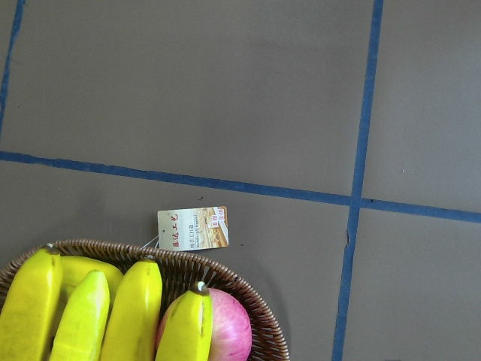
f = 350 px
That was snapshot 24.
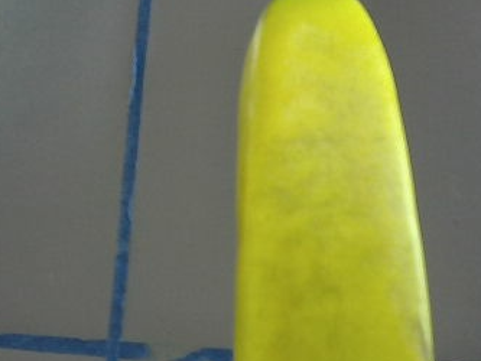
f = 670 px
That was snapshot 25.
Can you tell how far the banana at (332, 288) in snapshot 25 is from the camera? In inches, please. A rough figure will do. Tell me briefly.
Somewhere near 4 inches.
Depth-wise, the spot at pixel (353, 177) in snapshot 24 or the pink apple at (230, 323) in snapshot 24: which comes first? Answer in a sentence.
I'd say the pink apple at (230, 323) in snapshot 24.
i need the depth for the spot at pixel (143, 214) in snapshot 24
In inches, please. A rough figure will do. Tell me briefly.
15 inches, roughly.
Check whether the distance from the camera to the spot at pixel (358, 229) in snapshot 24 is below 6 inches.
no
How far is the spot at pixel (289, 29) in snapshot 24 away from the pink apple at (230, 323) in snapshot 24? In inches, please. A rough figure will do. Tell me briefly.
roughly 12 inches
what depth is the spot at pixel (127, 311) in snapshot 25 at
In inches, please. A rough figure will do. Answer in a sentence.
Its depth is about 16 inches.
